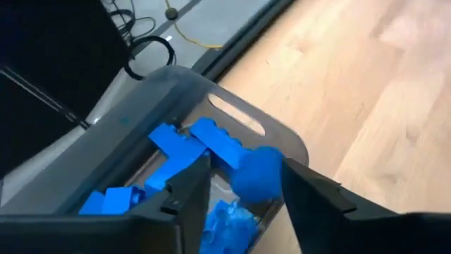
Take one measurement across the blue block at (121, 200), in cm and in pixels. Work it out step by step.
Physical size ≈ 2.8 cm
Endpoints: (103, 202), (144, 198)
Size in the image = √((144 - 103)² + (202 - 198)²) = 41 px
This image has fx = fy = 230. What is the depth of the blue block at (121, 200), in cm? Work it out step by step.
Distance from the camera = focal length · physical size / size in the image = 230 · 2.8 / 41 = 15.7 cm
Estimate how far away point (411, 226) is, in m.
0.038
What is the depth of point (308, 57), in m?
0.277
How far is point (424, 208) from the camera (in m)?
0.190
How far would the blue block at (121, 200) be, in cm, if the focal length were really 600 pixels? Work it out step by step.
Distance from the camera = focal length · physical size / size in the image = 600 · 2.8 / 41 = 41.0 cm
